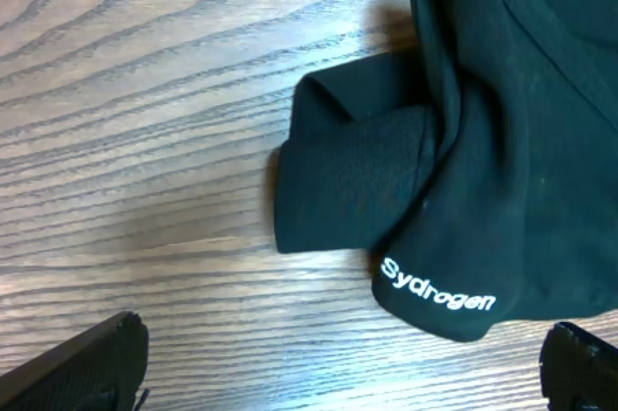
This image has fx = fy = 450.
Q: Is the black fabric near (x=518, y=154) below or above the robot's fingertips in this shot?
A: above
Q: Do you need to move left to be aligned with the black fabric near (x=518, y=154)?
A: no
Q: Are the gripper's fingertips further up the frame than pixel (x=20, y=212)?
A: no
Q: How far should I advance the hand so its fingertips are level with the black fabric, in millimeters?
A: 73 mm
